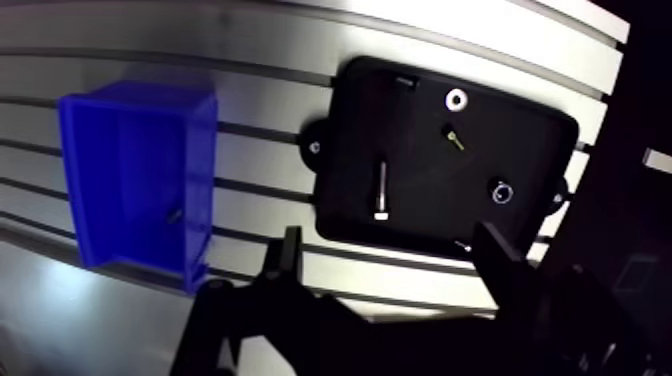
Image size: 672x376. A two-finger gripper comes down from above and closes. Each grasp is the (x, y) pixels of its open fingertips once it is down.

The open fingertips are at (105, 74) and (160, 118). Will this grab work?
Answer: No

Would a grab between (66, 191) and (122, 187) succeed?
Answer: Yes

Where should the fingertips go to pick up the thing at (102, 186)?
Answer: [[125, 128], [128, 60]]

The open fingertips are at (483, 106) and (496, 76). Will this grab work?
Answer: Yes

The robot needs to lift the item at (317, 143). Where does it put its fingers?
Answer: [[468, 105], [478, 68]]

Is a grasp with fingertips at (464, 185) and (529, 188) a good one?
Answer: Yes

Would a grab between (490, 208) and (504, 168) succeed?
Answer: Yes

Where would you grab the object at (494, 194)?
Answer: [[481, 204], [514, 173]]

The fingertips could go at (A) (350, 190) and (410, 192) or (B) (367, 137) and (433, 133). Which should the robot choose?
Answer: A

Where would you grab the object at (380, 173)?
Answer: [[359, 186], [399, 185]]

